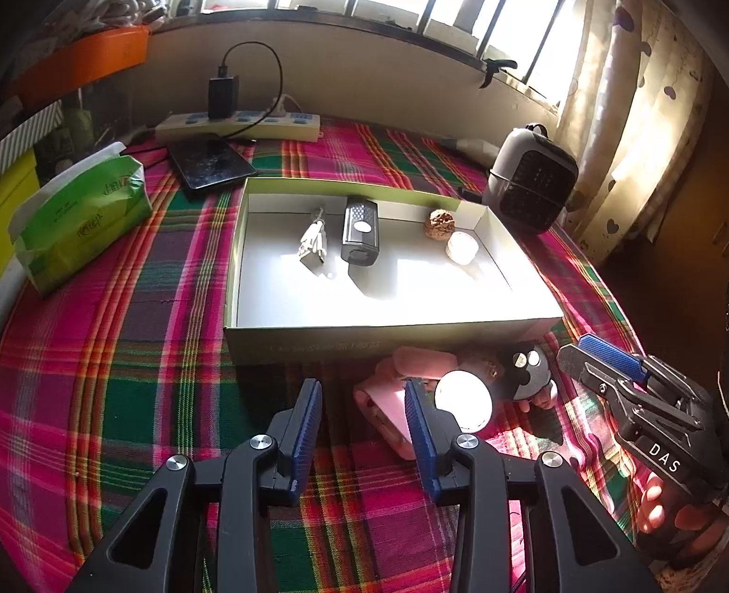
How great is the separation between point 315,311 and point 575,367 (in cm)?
16.7

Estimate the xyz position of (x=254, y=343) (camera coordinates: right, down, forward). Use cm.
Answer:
(-5.3, 2.2, 13.1)

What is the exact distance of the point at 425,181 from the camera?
358mm

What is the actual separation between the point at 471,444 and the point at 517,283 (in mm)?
214

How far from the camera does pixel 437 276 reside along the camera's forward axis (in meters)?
0.234

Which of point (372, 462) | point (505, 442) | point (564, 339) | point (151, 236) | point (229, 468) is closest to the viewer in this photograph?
point (229, 468)

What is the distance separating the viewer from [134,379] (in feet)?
0.397

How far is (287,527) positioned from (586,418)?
245 millimetres

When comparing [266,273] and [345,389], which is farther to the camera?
[266,273]

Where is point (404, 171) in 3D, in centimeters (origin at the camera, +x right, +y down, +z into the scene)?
(5.5, -17.3, 37.1)

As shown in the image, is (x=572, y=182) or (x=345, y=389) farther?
(x=572, y=182)

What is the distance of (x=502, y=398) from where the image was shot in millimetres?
170

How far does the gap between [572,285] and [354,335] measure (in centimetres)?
32.6

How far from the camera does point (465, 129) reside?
1.775 ft

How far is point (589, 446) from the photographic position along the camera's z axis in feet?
0.524

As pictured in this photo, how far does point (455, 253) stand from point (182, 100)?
0.541m

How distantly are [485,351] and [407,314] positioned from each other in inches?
2.34

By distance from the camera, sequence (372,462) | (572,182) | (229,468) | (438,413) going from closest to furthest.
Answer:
1. (229,468)
2. (438,413)
3. (372,462)
4. (572,182)

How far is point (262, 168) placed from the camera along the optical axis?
0.288 metres

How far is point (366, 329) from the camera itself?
0.461 ft

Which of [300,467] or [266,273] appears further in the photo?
[266,273]

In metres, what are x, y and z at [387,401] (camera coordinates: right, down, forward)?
(0.011, 0.051, 0.134)

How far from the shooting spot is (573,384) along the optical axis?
7.88 inches
